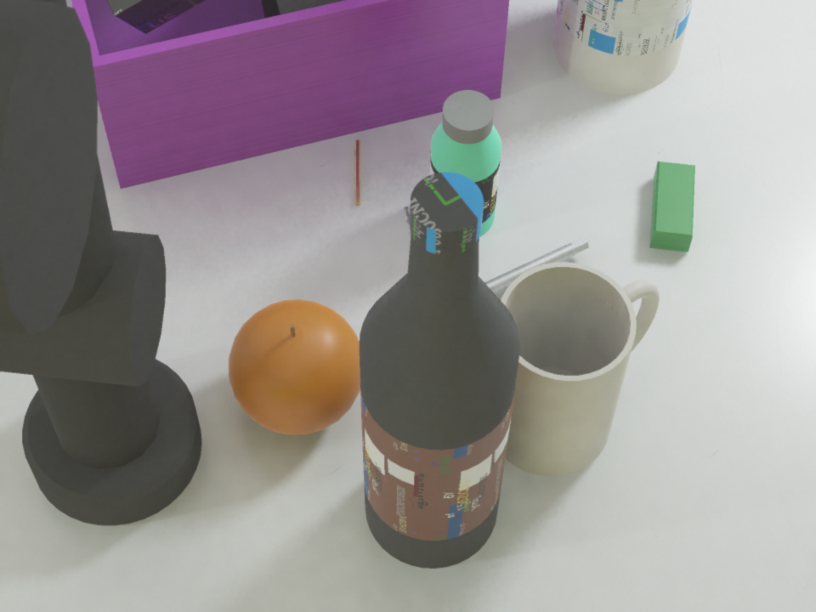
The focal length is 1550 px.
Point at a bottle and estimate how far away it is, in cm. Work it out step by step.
Location: (437, 388)
Opposite edges: (359, 370), (517, 370)
Size in the image = 517 - 359 = 158 px
Real size ~ 7.3 cm
Distance from the camera = focal length * real size / size in the image = 1550 * 7.3 / 158 = 71.6 cm
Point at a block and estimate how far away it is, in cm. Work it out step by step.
Location: (672, 206)
Opposite edges: (652, 205), (692, 207)
Size in the image = sqrt((692 - 652)**2 + (207 - 205)**2) = 40 px
Real size ~ 2.6 cm
Distance from the camera = focal length * real size / size in the image = 1550 * 2.6 / 40 = 100.8 cm
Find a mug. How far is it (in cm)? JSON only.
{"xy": [570, 341], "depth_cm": 90.4}
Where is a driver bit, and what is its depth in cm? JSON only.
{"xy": [357, 172], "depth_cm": 100.9}
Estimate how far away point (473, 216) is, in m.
0.630
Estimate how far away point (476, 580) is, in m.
0.867
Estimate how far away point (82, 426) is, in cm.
81.8
